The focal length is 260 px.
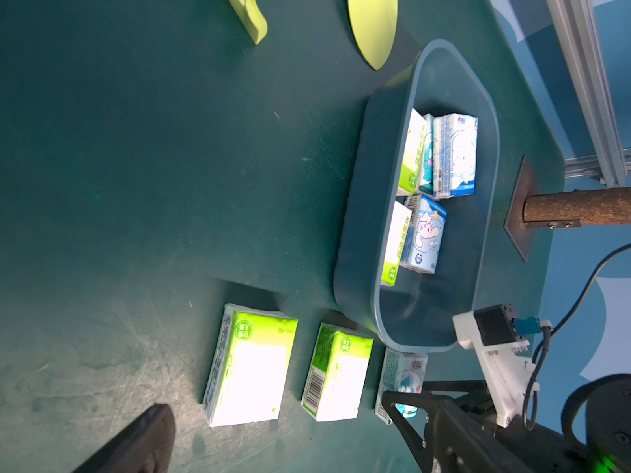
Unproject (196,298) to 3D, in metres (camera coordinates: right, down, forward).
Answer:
(-0.081, 0.040, 0.174)

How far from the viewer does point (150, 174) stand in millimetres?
156

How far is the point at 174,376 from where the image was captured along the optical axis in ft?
0.551

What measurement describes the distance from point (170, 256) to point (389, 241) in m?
0.180

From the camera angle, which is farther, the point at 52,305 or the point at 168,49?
the point at 168,49

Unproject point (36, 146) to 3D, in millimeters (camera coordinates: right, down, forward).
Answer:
(-138, -42, 128)

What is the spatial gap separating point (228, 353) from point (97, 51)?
17.4 cm

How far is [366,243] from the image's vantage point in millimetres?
207

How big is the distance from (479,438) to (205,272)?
16.3 cm

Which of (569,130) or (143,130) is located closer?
(143,130)

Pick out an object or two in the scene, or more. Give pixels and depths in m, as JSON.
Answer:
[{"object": "light blue packet", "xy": [402, 375], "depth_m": 0.279}, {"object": "dull blue tub", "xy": [357, 229], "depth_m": 0.221}]

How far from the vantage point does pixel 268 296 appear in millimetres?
207

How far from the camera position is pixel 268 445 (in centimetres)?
21.4

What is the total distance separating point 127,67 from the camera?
0.149m

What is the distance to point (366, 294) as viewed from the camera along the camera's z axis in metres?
0.197

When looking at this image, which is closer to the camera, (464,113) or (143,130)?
(143,130)

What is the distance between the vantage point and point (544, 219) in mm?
498

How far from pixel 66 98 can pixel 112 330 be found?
11.8 cm
